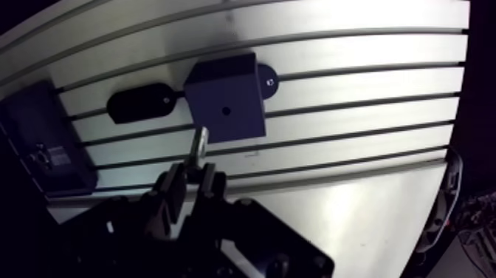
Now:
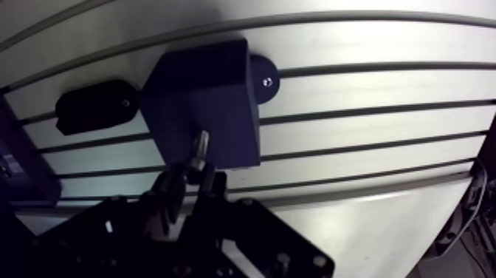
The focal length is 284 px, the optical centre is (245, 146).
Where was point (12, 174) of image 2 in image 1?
[53, 166]
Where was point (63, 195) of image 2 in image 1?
[98, 186]
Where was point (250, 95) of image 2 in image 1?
[259, 87]
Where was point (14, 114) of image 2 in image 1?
[65, 111]
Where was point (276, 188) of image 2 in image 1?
[280, 173]
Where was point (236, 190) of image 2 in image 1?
[247, 175]
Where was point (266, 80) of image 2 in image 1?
[269, 80]
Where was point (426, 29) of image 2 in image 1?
[387, 40]
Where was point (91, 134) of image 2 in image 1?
[133, 127]
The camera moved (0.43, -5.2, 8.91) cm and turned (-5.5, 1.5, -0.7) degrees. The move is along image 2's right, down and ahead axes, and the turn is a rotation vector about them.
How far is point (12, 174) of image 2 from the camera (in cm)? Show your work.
Same point in image 1: (53, 166)
Lens distortion: too large to triangulate
Estimated depth ≈ 33.2 cm
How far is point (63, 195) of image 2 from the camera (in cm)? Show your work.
Same point in image 1: (98, 186)
Lens distortion: too large to triangulate
Estimated depth ≈ 37.0 cm
